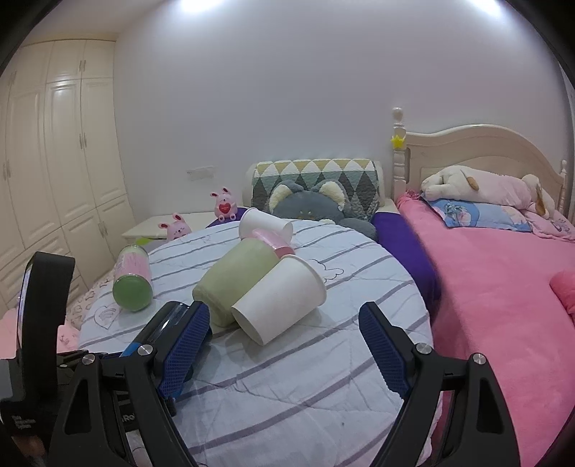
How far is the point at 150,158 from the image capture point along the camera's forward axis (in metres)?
1.475

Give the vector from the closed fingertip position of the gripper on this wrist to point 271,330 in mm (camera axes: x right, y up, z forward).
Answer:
(-14, -45, 74)

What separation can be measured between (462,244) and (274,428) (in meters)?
0.820

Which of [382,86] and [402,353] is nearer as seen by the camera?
[402,353]

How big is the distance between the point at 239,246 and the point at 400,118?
3.756 ft

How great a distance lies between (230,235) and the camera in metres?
0.494

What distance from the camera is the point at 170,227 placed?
28.00 inches

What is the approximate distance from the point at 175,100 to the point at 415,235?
5.537 feet

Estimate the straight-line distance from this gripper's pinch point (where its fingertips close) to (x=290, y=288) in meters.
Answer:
0.091

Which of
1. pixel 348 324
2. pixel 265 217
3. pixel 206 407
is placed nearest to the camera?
pixel 206 407

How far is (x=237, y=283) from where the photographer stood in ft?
0.798

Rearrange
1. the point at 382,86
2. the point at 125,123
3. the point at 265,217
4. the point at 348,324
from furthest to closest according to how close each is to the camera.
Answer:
the point at 125,123 → the point at 382,86 → the point at 265,217 → the point at 348,324

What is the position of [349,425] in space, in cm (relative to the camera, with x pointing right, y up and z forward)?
(5.1, -14.3, 12.7)

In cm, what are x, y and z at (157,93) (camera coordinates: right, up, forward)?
(-96.3, 115.8, 119.1)

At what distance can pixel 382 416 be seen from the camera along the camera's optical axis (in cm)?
12.9

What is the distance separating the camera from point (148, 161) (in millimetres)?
1494

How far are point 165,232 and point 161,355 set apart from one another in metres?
1.449

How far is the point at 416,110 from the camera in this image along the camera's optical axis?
0.888 meters

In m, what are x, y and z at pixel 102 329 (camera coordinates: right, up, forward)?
(-0.273, -0.126, 0.231)

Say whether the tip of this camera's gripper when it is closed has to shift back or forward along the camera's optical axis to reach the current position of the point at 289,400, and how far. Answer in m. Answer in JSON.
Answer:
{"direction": "forward", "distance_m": 0.028}

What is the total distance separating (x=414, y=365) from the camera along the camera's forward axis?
0.065m

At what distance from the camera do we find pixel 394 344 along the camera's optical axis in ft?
0.250

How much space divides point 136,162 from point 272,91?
52.09 inches

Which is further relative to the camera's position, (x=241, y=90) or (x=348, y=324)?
(x=241, y=90)

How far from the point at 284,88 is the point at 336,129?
0.387 metres

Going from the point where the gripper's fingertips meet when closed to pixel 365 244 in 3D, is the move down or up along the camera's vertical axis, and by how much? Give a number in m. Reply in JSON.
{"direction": "up", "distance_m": 0.038}

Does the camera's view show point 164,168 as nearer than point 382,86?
No
